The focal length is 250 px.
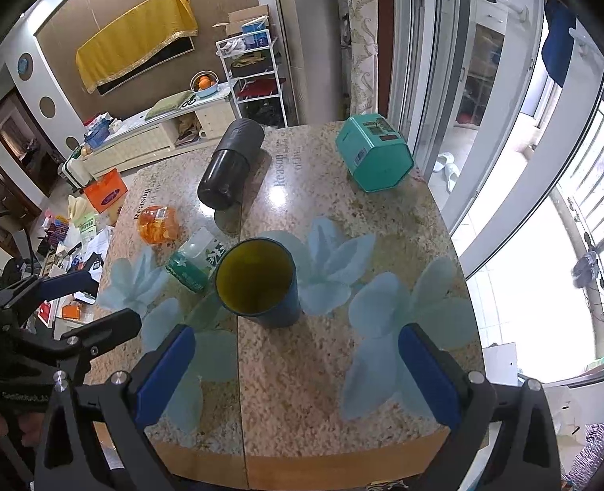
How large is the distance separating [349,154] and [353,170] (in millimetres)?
30

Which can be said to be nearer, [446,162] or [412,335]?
[412,335]

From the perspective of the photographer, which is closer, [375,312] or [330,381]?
[330,381]

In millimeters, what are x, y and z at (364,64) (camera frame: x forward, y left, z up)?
(1090, -365, 1047)

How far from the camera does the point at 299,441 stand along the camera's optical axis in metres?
0.224

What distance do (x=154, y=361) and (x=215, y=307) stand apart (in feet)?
0.860

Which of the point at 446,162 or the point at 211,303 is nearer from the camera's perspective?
the point at 211,303

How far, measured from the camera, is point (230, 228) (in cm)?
38.9

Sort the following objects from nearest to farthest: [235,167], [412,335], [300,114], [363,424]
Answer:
[412,335]
[363,424]
[235,167]
[300,114]

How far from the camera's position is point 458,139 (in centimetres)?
148.7

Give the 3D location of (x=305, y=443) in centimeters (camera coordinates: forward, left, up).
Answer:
(22.2, -0.6, -23.7)

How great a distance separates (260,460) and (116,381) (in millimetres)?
269

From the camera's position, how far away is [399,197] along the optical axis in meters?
0.380

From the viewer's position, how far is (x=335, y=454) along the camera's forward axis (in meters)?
0.210

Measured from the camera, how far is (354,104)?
4.502 feet

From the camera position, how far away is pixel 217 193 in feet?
1.186

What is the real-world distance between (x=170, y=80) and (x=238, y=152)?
75.44 inches

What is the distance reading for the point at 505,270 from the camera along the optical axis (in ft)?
3.309

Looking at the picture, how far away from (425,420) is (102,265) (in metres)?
1.068

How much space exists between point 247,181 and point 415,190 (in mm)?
303

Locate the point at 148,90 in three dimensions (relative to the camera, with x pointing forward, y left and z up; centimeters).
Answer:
(149.6, 133.7, 138.5)

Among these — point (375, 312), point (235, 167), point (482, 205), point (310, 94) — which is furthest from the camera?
point (310, 94)

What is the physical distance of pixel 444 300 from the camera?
289 millimetres
